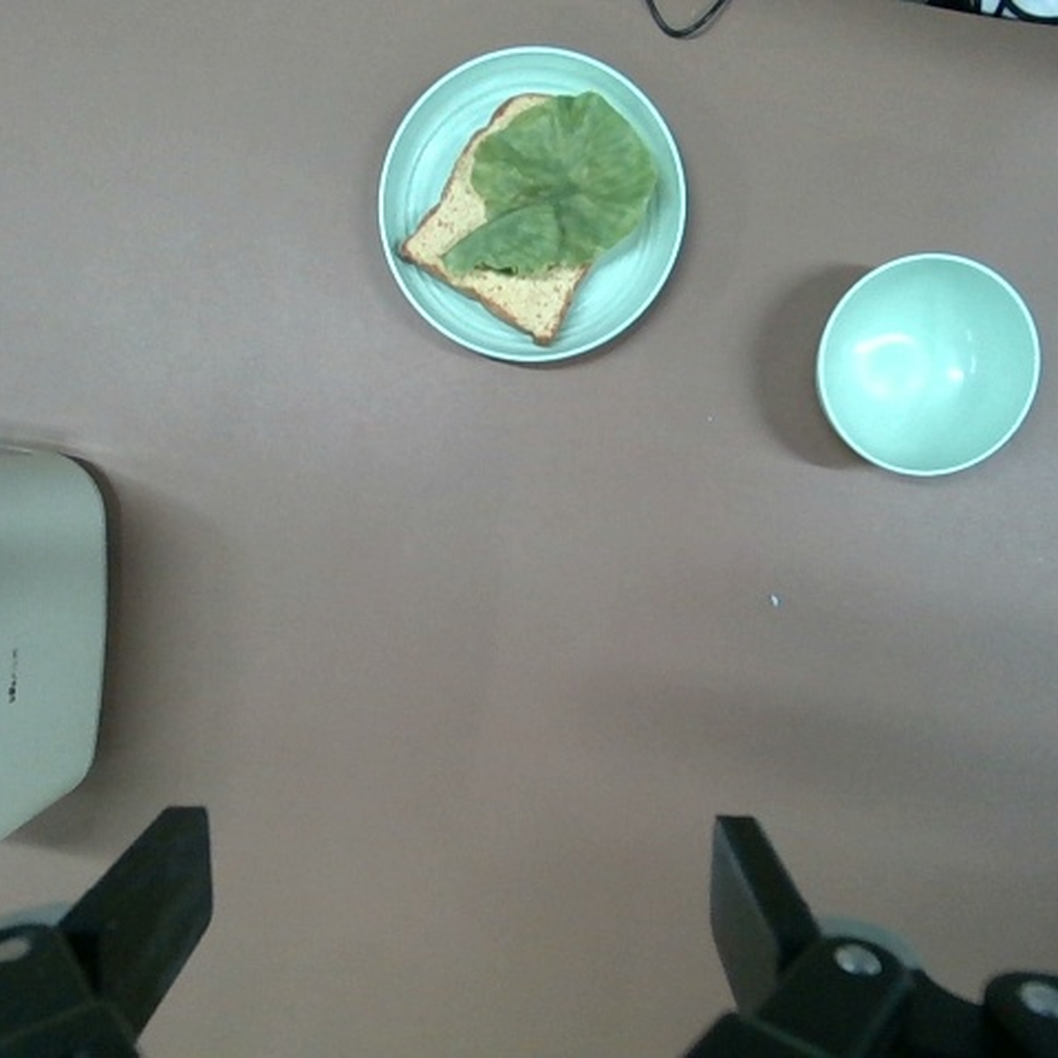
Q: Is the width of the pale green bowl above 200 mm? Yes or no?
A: no
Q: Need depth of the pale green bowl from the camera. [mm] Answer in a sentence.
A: That's 558 mm.
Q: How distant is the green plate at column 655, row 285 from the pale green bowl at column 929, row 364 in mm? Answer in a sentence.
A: I get 187 mm.
